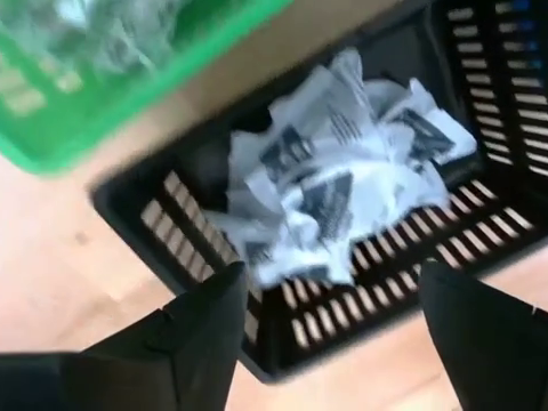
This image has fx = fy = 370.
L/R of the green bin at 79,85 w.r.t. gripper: left
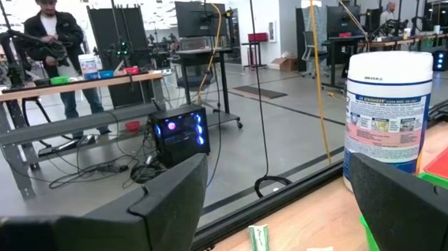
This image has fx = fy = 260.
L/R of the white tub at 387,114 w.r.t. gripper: right
